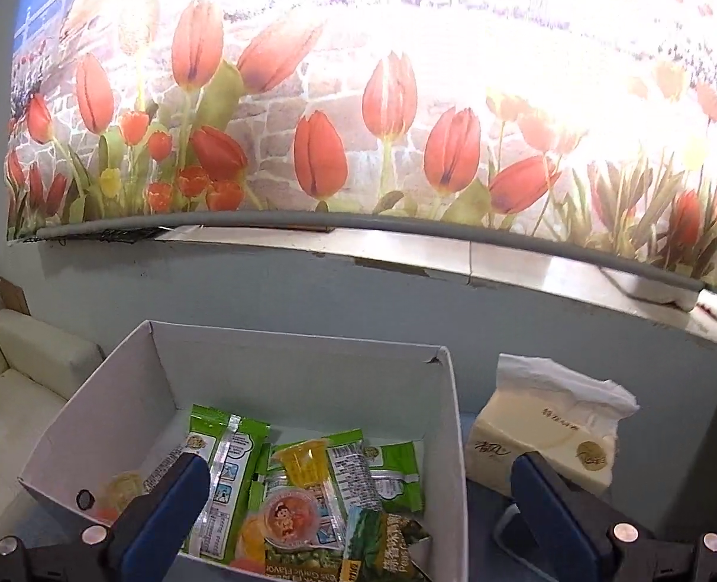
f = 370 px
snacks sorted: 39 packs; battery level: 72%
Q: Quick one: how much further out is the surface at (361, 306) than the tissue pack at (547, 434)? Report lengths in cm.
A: 21.4 centimeters.
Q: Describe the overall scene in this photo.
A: An open, light-coloured box holding several packaged snacks sits in front of a plain wall, with a soft pack of tissues to its right. Above it hangs a blind printed with tulips in front of a brick wall, lit brightly from behind. Two dark gripper fingers reach in from the bottom of the view.
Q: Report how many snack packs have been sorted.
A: 39 packs have been sorted.
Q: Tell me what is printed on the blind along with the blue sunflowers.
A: The flowers printed large on the blind are red tulips, not blue sunflowers.
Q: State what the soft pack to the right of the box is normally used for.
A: Wiping hands, faces or spills
